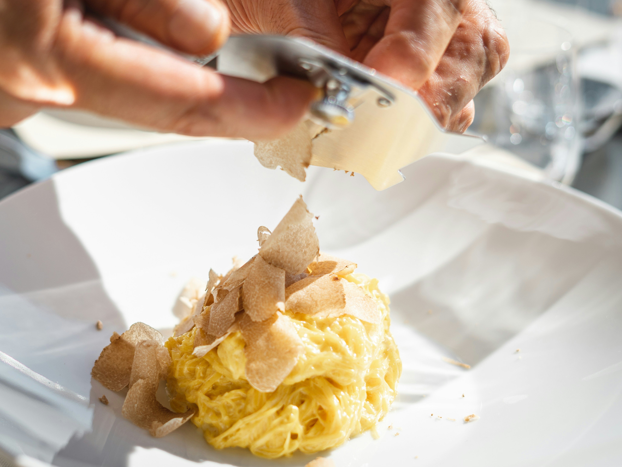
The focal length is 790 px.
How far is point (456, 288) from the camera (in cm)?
34.3
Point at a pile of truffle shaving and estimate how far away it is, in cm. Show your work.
Location: (241, 312)
Opposite edges: (115, 391), (344, 260)
Apparent size = sqrt((344 - 115)^2 + (391 - 260)^2) = 264 px
Actual size: about 9.0 cm
Depth = focal length * actual size / apparent size = 790 * 9.0 / 264 = 26.9 cm
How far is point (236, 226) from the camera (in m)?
0.366
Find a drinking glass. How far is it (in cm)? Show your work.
Location: (535, 99)
Opposite edges: (531, 18), (549, 177)
Apparent size = sqrt((549 - 531)^2 + (177 - 18)^2) = 160 px
Actual size: about 8.9 cm
Depth = focal length * actual size / apparent size = 790 * 8.9 / 160 = 43.9 cm
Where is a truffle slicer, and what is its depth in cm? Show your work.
Location: (347, 106)
Opposite edges: (230, 37), (460, 152)
Apparent size = sqrt((460 - 230)^2 + (152 - 37)^2) = 257 px
Actual size: about 7.6 cm
Depth = focal length * actual size / apparent size = 790 * 7.6 / 257 = 23.4 cm
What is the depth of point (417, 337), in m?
0.327
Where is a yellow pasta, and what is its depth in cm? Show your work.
Location: (307, 392)
Opposite edges: (174, 410), (399, 362)
Apparent size = sqrt((399 - 174)^2 + (410 - 362)^2) = 230 px
Actual size: about 7.8 cm
Depth = focal length * actual size / apparent size = 790 * 7.8 / 230 = 26.8 cm
